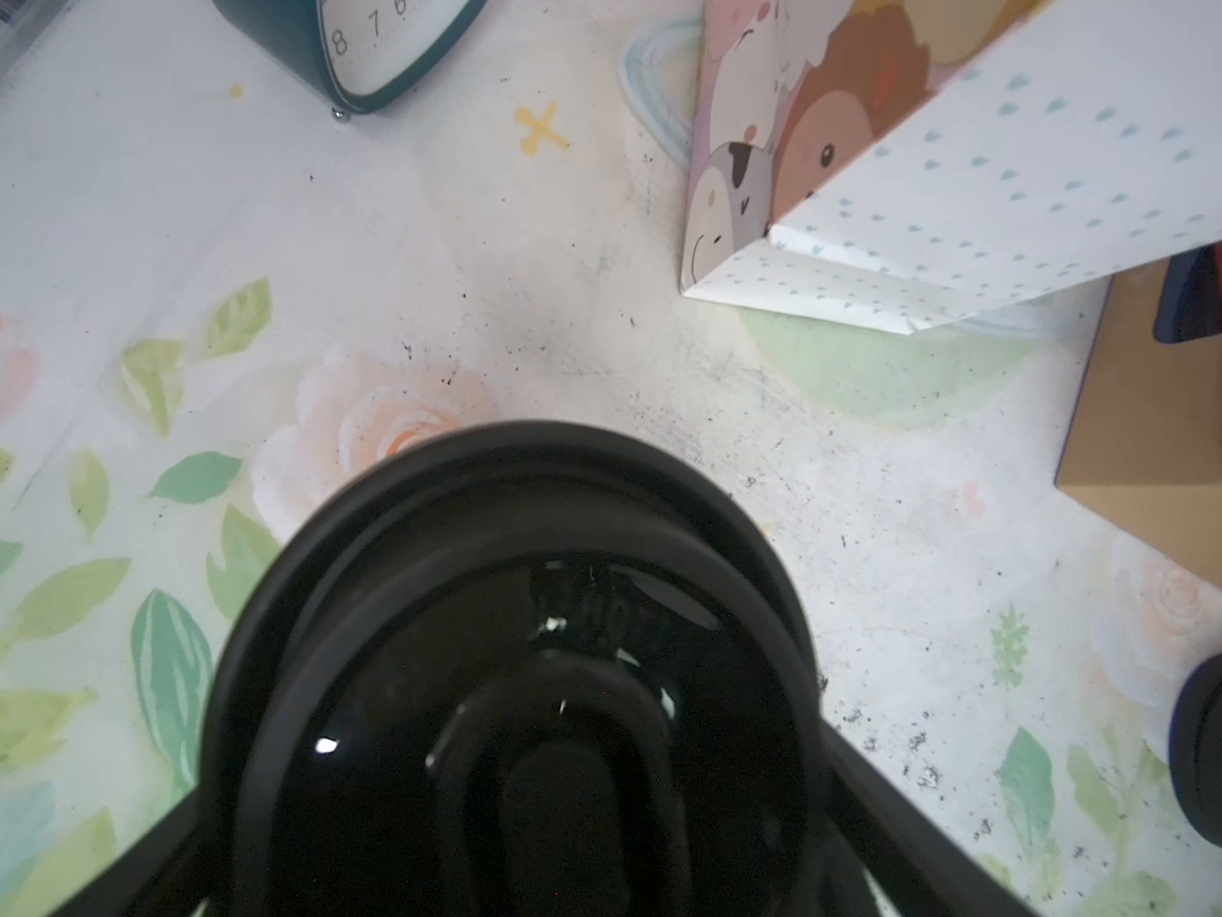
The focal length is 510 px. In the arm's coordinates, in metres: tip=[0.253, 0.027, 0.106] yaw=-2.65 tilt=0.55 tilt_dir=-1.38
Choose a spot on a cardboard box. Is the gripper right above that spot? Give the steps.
Cardboard box: at (1146, 469)
Going straight down, the gripper lands at: (500, 603)
Gap right in the picture ≈ 0.271 m
Gap up in the picture ≈ 0.047 m
Picture right, in the arm's axes = (cos(yaw), sin(yaw)) = (cos(-2.65), sin(-2.65)) = (-0.882, -0.472)
Picture up, in the arm's axes = (-sin(yaw), cos(yaw)) = (0.472, -0.882)
Move = gap right × picture right + gap up × picture up = 0.271 × (-0.882, -0.472) + 0.047 × (0.472, -0.882) = (-0.217, -0.169) m
Target = tip + move = (0.253, 0.027) + (-0.217, -0.169) = (0.036, -0.142) m
Distance to move = √((-0.217)² + (-0.169)²) = 0.275 m
Lined up (within 0.02 m)? 0.275 ≥ 0.02, so no
